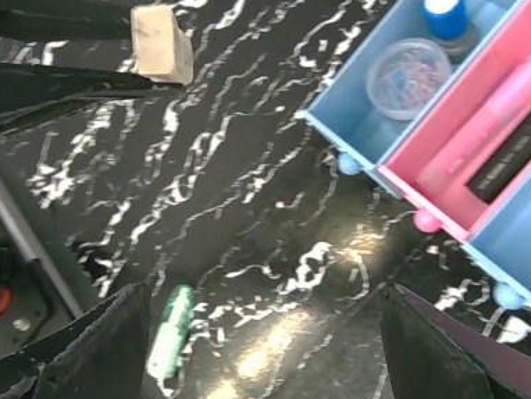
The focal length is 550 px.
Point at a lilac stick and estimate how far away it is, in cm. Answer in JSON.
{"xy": [483, 124], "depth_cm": 39.4}
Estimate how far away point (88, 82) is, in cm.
18.0
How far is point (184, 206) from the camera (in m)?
0.524
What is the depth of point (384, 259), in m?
0.428
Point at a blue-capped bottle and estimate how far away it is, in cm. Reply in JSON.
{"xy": [446, 10], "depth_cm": 37.3}
